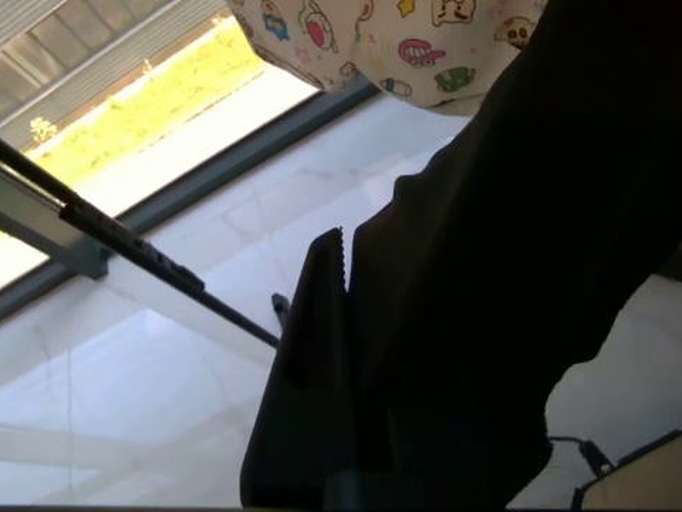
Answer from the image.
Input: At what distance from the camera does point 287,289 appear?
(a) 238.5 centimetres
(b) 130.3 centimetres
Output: b
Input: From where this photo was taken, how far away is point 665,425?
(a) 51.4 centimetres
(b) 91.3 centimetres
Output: b
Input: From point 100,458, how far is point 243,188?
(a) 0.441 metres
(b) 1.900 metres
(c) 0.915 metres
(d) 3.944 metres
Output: c
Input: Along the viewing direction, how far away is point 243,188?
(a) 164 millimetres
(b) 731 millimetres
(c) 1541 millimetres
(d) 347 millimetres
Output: c
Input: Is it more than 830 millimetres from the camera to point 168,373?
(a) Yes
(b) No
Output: a
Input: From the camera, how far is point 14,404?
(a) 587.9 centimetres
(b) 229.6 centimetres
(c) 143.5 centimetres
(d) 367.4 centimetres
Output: c
